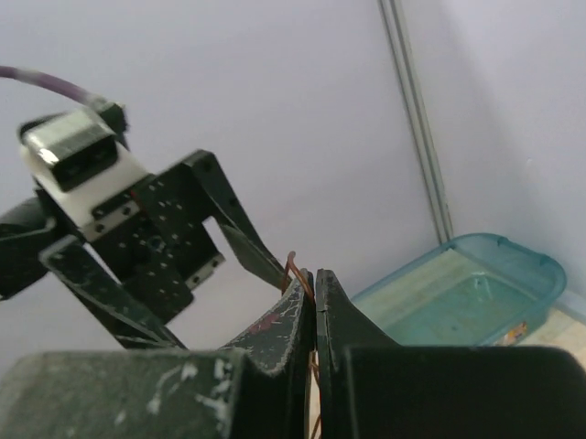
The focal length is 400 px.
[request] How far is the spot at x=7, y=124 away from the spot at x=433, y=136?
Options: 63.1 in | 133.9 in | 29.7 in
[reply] 29.7 in
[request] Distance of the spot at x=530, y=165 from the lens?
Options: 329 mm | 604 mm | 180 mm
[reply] 604 mm
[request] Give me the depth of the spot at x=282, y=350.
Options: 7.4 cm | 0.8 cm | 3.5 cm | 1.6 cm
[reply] 7.4 cm
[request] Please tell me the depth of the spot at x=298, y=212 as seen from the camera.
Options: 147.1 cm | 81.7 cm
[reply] 81.7 cm
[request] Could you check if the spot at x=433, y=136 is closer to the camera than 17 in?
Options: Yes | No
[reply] No
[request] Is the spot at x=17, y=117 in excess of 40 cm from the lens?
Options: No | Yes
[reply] Yes
